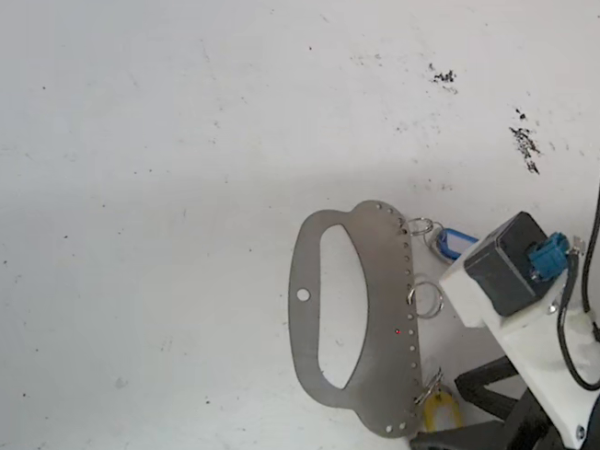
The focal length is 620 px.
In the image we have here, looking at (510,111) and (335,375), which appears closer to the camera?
(335,375)

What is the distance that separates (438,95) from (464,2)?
0.142m

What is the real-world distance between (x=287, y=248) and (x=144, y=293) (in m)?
0.088

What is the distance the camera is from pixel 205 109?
435mm

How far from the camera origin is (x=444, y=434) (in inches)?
12.48

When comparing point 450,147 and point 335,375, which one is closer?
point 335,375

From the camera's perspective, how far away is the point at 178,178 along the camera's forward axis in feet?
1.321

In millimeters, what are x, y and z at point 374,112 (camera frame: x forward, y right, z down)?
(481, 61, -83)

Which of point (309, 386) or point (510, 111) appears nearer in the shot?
point (309, 386)

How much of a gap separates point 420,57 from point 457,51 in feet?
0.148

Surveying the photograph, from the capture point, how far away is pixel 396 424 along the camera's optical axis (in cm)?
36.0

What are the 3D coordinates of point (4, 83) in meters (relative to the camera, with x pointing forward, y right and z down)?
(0.401, -0.171, -0.081)

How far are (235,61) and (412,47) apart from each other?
167mm

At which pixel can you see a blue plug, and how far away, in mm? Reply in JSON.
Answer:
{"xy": [547, 257], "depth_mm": 253}

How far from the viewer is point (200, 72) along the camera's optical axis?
450 mm

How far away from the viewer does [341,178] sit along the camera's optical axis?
1.442 feet

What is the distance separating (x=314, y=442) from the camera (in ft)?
1.128

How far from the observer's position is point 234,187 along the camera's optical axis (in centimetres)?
41.1
